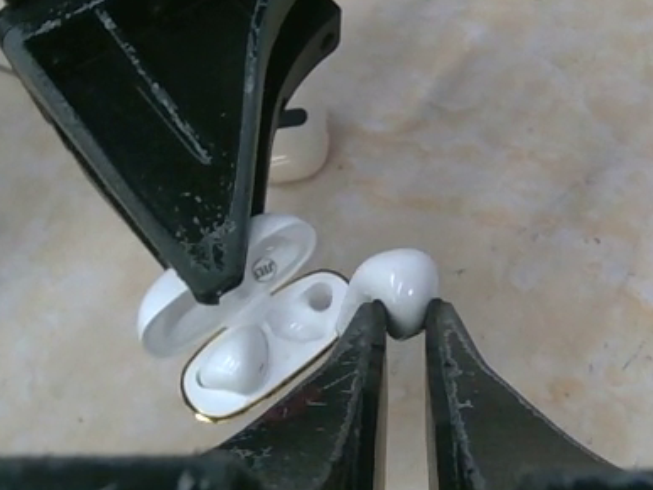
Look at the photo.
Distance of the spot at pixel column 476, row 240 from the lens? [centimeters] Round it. 34 centimeters
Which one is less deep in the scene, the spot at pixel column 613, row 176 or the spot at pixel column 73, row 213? the spot at pixel column 613, row 176
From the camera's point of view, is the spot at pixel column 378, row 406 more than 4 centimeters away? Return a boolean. true
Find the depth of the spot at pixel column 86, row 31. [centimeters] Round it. 20 centimeters
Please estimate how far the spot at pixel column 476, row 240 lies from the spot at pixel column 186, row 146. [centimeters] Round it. 18 centimeters
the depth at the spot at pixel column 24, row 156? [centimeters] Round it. 45 centimeters
